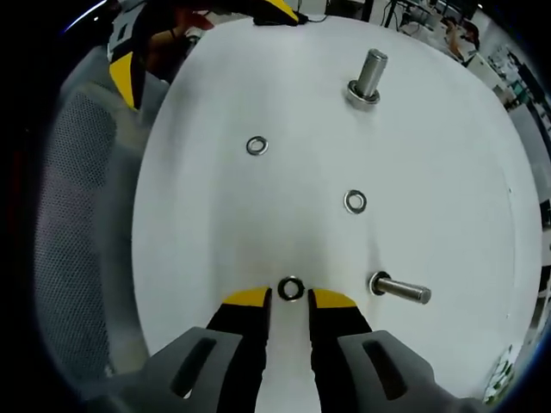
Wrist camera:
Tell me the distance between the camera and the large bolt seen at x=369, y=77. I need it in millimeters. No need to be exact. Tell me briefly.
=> Estimated at 119 mm.
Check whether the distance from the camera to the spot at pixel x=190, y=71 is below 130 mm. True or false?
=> False.
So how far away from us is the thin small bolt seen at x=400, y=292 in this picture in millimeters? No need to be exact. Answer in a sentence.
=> The depth is 83 mm.
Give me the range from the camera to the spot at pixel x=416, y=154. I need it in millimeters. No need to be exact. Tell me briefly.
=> Around 143 mm.
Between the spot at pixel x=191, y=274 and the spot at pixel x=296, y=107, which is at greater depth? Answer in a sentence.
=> The spot at pixel x=296, y=107 lies farther out.
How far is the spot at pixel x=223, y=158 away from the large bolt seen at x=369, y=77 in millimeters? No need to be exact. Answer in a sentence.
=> It comes to 154 mm.
